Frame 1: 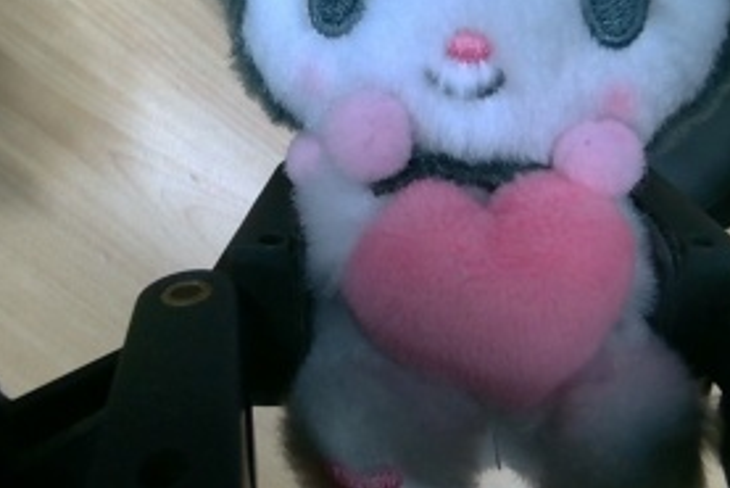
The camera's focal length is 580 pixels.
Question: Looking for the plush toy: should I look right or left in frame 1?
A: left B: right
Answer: B

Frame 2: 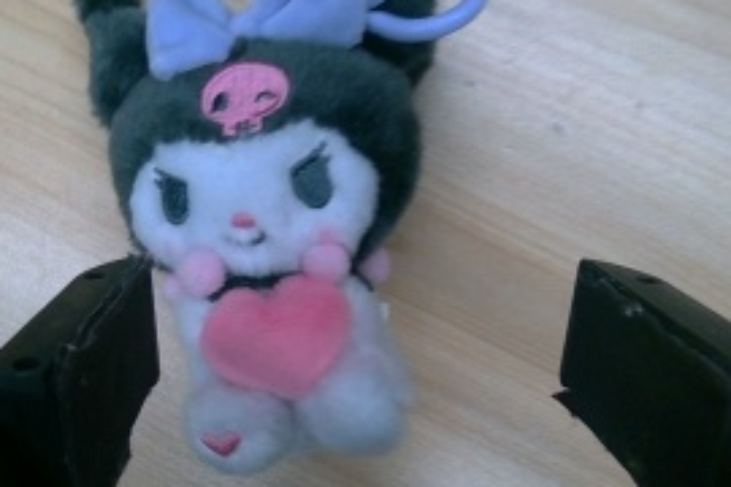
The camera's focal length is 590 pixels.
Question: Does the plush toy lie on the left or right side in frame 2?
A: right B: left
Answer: B

